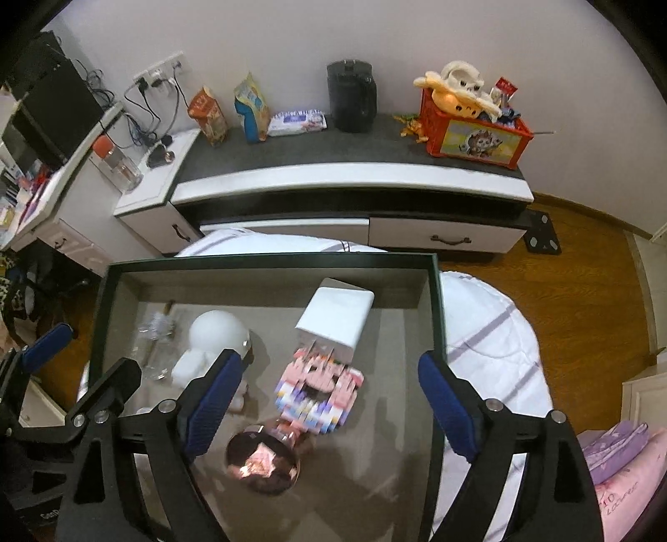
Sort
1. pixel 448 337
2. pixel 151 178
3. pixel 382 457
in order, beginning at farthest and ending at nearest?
pixel 151 178, pixel 448 337, pixel 382 457

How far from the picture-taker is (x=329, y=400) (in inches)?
6.02

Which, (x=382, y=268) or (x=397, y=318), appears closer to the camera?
(x=382, y=268)

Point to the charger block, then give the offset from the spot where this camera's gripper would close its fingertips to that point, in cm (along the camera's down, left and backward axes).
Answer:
[338, 317], offset (-1.7, -0.5, -3.0)

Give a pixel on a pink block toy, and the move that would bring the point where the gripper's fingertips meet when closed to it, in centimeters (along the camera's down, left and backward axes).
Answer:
(317, 396), offset (3.5, 0.9, -2.6)

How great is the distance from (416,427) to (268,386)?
113 millimetres

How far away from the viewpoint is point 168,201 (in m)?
0.689

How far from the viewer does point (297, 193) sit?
27.61 inches

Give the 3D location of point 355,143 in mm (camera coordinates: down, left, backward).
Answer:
(-430, -81, -691)

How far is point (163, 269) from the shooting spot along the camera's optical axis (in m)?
0.181

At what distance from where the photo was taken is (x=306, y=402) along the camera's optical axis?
155mm

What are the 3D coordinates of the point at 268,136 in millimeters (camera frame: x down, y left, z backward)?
(-499, 202, -741)

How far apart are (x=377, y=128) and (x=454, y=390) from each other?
33.29 inches

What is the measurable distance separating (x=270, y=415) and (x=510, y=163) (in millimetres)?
905

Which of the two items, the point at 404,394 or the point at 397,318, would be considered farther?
the point at 397,318

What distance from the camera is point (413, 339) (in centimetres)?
18.1

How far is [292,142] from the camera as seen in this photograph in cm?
71.6

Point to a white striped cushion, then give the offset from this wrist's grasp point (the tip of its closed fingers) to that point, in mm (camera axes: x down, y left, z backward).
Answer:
[492,334], offset (3, -133, -48)

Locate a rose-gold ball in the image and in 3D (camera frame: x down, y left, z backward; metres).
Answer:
(263, 459), at (0.092, 0.035, -0.111)

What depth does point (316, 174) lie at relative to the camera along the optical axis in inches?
25.84

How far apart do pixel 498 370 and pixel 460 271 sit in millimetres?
848

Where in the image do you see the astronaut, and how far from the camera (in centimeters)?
(213, 338), 15.3 centimeters
